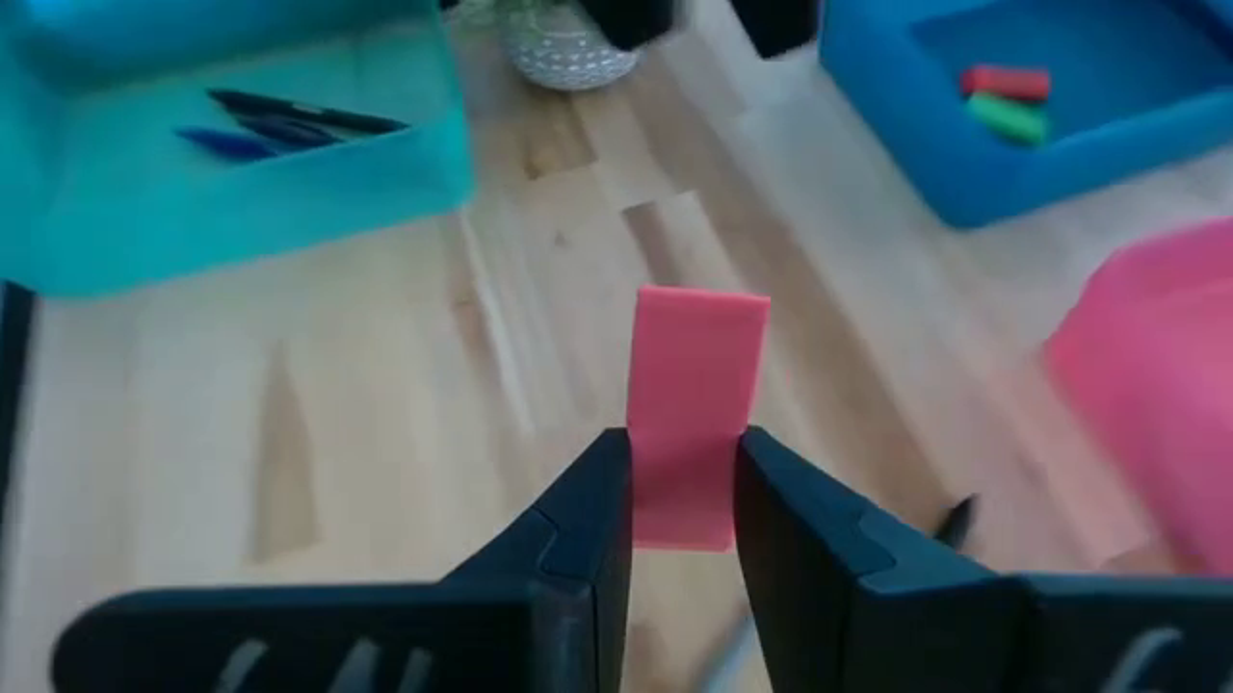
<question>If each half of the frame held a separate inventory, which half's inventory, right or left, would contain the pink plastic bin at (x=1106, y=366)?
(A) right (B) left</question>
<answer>A</answer>
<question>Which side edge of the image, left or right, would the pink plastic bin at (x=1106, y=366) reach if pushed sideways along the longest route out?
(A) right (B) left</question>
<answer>B</answer>
